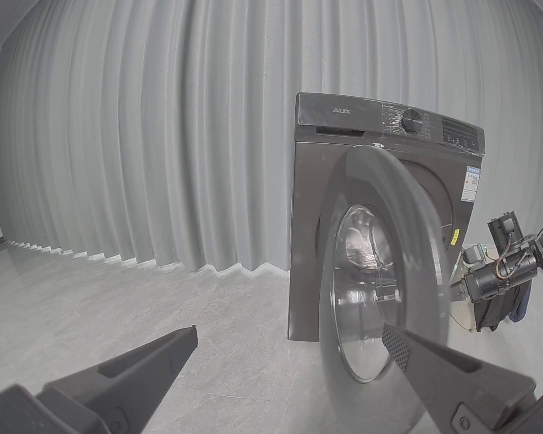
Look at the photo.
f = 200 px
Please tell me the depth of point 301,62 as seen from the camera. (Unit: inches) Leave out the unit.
33.5
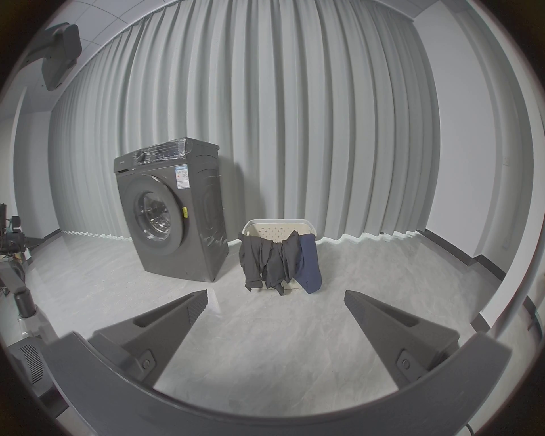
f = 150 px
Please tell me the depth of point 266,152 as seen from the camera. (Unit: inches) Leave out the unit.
43.3
